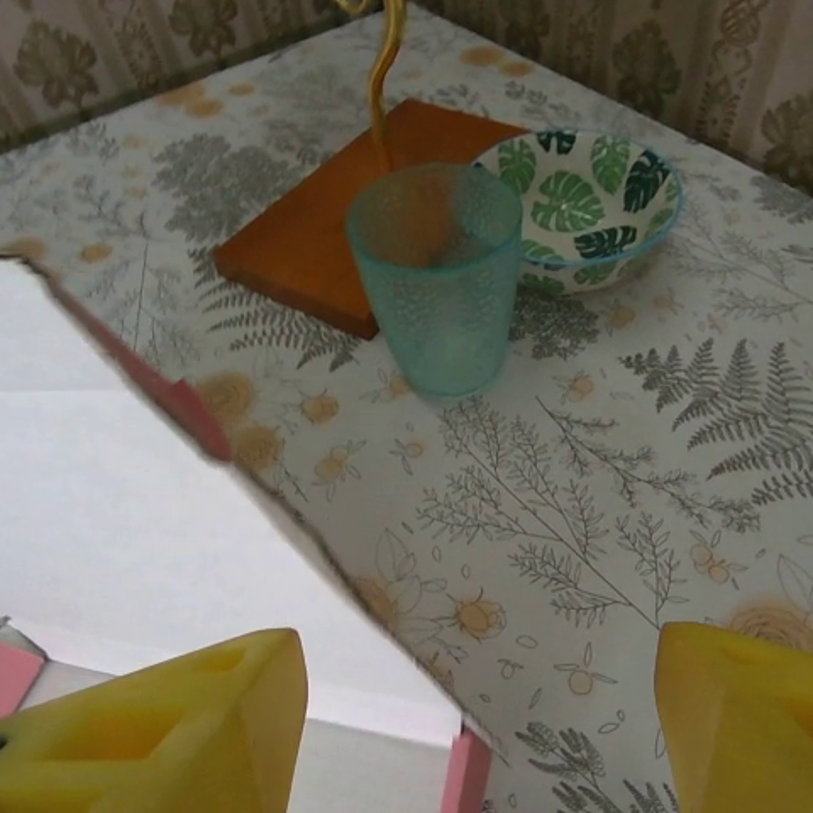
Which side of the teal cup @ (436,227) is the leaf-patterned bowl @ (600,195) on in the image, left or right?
right
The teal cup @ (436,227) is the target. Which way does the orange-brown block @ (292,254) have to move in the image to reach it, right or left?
right
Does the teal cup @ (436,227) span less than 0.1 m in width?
yes
